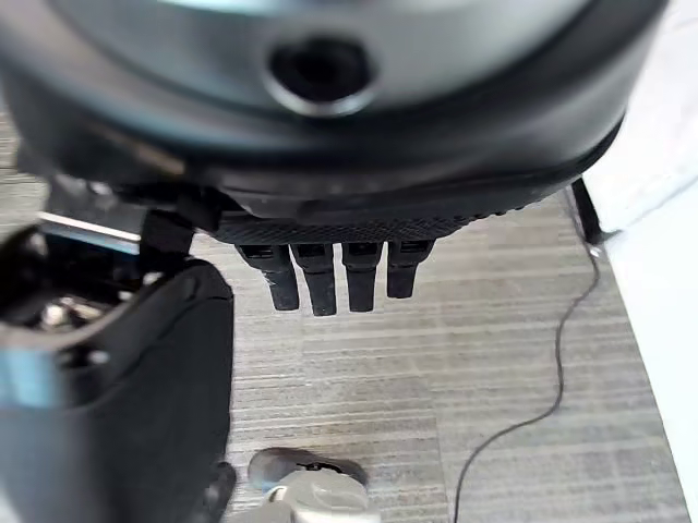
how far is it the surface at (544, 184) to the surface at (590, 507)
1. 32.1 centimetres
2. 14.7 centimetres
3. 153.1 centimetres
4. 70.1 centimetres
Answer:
4
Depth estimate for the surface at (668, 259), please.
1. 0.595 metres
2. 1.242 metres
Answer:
1
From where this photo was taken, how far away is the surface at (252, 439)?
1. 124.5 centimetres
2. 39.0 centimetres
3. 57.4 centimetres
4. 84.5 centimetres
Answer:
3
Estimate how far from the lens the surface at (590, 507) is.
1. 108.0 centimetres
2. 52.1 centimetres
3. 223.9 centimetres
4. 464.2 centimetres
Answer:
2
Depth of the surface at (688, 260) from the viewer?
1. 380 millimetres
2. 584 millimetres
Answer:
2
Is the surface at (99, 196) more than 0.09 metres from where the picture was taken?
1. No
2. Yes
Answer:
1
